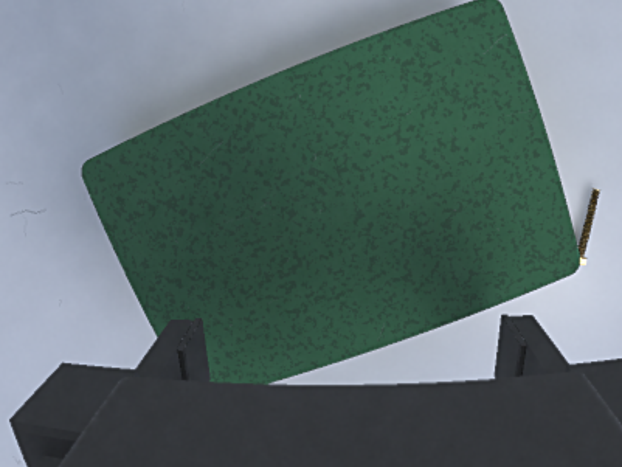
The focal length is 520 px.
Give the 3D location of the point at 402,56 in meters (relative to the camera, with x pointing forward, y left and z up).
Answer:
(0.111, -0.021, 0.040)

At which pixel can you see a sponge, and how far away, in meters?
[343,199], 0.121 meters

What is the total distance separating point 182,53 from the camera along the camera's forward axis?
0.139m

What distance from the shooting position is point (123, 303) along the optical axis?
16.1cm

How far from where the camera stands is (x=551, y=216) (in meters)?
0.118

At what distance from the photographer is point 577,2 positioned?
12.6cm

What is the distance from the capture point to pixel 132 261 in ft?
0.424

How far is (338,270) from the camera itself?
0.126m

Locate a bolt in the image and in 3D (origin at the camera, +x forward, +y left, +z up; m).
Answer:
(588, 225), at (0.140, -0.083, 0.002)

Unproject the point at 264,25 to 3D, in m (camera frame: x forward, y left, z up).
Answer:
(0.136, 0.013, 0.058)

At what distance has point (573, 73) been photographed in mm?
132

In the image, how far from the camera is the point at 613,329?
151mm
